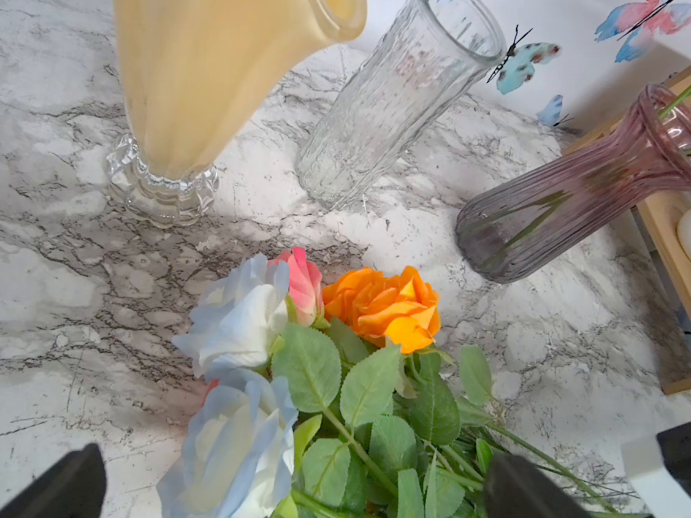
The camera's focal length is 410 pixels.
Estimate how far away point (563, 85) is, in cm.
66.2
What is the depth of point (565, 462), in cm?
41.4
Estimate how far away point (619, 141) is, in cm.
34.8
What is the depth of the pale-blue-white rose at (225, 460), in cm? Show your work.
Physical size ≈ 5.1 cm
Edges: (186, 440), (288, 493)
Size in pixels = √((288 − 186)² + (493 − 440)²) = 115 px
Depth = focal length × physical size / size in pixels = 410 × 5.1 / 115 = 18.2 cm
